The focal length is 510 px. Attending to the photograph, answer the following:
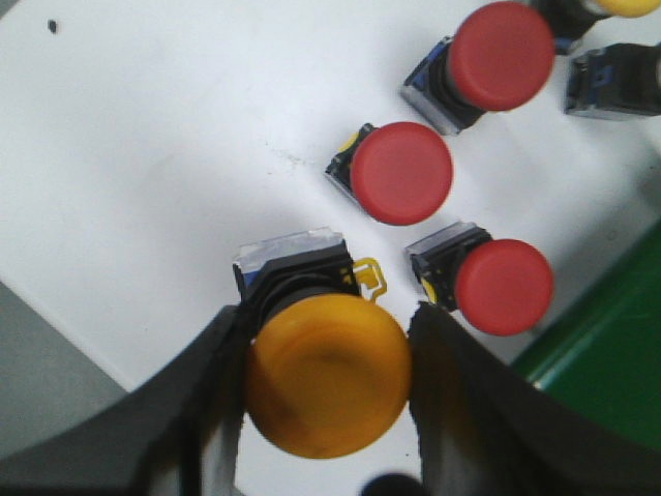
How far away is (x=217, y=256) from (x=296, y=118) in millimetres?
79

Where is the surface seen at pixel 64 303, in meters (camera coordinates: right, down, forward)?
(-0.129, 0.027, 0.250)

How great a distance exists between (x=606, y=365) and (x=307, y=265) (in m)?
0.145

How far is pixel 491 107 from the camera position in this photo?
0.186m

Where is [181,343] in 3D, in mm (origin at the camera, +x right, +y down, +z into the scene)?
(-75, 48, 259)

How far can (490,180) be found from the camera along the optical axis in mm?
267

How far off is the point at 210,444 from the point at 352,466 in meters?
0.210

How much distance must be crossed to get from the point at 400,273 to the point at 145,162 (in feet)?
0.461

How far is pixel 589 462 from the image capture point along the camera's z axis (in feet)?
0.206

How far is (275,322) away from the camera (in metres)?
0.114

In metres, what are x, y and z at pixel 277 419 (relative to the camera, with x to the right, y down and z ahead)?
(-0.011, 0.037, 0.113)

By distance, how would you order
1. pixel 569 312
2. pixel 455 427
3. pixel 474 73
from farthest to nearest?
pixel 569 312 → pixel 474 73 → pixel 455 427

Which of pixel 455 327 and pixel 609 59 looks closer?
pixel 455 327

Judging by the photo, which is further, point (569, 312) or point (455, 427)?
point (569, 312)

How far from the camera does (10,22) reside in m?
0.229

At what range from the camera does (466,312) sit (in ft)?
0.647

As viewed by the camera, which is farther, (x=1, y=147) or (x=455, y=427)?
(x=1, y=147)

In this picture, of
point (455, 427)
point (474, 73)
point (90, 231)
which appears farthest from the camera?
point (90, 231)

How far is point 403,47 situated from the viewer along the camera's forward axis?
0.252 m

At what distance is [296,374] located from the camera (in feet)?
0.364

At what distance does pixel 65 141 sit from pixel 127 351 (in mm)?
106

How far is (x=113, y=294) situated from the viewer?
252 mm

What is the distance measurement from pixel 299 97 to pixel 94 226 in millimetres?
117
